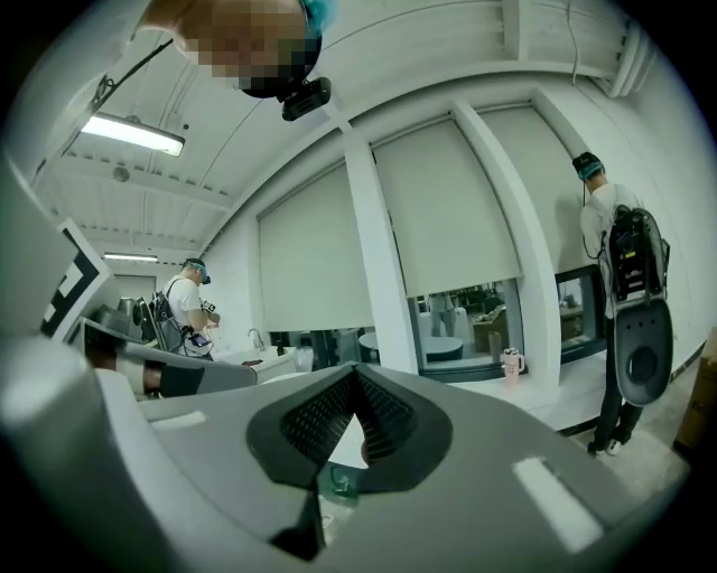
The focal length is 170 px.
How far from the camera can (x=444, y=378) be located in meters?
1.142

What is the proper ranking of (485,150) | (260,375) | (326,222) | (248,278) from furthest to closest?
(248,278) > (326,222) > (260,375) > (485,150)

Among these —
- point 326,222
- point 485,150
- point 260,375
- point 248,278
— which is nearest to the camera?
point 485,150

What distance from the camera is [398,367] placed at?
102.9cm

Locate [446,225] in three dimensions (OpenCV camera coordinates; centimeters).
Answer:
(59.6, -40.1, 104.0)

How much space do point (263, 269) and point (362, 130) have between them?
1.908 metres

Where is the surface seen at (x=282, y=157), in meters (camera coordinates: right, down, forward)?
(-0.775, -1.303, 1.404)

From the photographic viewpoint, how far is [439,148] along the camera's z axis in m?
1.028

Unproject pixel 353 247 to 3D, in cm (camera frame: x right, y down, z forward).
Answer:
(-4.3, -30.2, 137.7)

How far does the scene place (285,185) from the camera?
1.671m

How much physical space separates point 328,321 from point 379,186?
1.217 meters

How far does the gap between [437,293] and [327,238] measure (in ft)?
3.418

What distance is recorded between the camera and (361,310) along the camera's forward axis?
1335mm

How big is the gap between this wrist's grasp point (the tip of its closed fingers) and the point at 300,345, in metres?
2.135

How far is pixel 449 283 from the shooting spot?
3.393ft

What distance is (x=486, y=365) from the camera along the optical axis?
1.091m

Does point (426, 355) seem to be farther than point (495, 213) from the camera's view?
Yes

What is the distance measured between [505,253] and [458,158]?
2.517ft

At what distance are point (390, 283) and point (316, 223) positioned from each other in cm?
100.0

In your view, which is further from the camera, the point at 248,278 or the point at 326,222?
the point at 248,278

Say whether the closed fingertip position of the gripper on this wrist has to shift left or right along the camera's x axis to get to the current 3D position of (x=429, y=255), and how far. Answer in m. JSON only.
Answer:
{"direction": "right", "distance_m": 0.493}

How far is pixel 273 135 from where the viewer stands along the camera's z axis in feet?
4.090

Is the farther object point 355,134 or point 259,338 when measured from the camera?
point 259,338

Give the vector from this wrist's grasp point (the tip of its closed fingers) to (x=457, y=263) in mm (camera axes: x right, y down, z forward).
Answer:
(653, -189, 903)

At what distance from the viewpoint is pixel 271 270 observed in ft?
6.328

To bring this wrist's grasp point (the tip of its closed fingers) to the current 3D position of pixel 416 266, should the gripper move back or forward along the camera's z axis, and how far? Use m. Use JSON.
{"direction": "forward", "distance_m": 1.039}

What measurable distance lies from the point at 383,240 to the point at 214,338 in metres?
2.933
